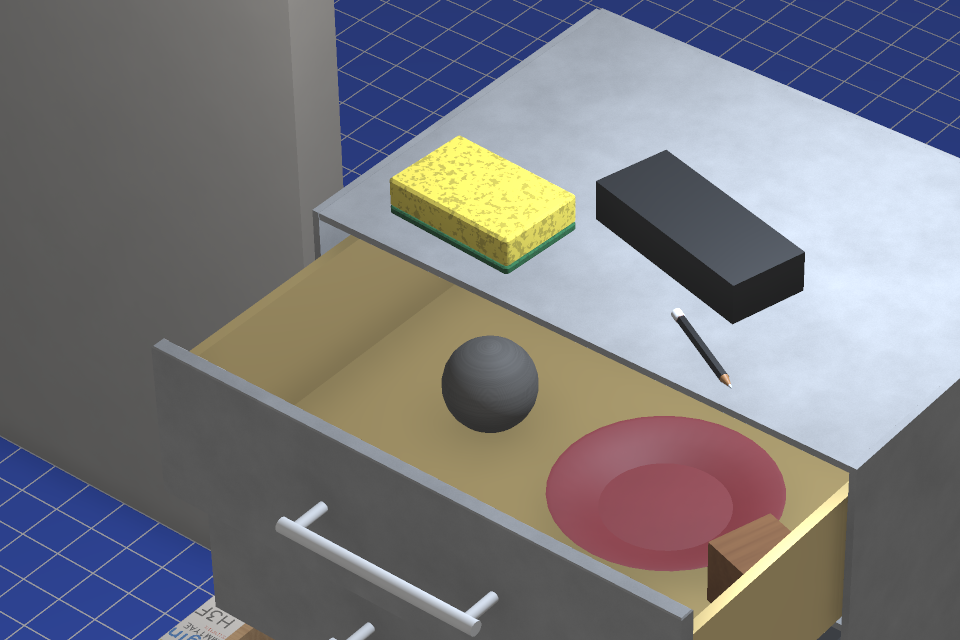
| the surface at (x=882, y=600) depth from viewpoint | 2.49 meters |
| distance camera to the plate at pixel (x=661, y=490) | 2.57 meters |
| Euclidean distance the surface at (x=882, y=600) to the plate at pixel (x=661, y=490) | 0.17 meters |
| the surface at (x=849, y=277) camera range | 2.54 meters |
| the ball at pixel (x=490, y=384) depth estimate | 2.58 meters |
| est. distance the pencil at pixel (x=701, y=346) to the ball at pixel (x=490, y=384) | 0.18 meters |
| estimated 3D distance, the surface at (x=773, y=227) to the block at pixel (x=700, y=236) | 0.08 meters |
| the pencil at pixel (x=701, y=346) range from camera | 2.47 meters |
